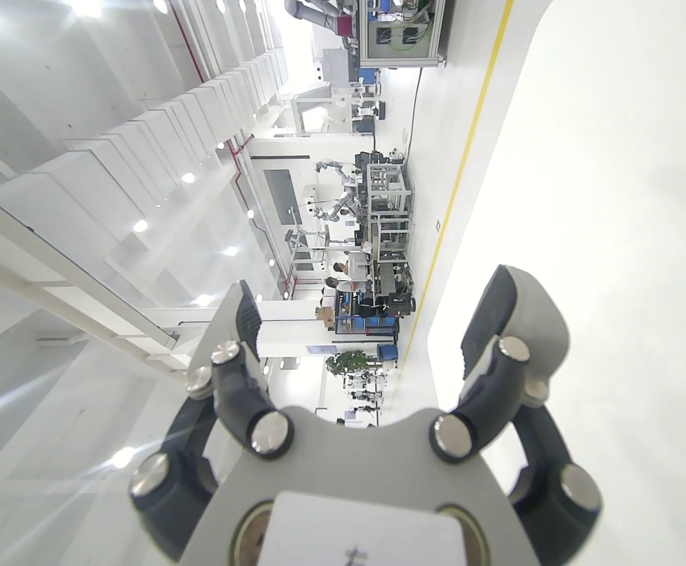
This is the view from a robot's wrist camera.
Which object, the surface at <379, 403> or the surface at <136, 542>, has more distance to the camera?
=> surface at <379, 403>
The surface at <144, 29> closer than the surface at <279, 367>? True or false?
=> True.
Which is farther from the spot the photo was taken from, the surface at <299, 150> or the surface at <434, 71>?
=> surface at <299, 150>
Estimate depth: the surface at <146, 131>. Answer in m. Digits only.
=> 2.89
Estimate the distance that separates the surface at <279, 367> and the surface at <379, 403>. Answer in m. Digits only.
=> 3.05
